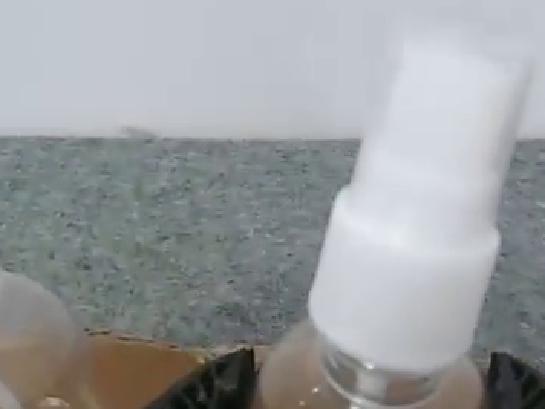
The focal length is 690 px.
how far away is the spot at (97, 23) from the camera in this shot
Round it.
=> It's roughly 30 centimeters from the lens.
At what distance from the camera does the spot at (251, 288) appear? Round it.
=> 28 centimeters, roughly.
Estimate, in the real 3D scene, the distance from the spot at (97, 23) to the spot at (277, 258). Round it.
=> Around 12 centimeters, point to point.
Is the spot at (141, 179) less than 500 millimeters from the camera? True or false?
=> true
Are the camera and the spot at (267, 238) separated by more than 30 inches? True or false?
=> false
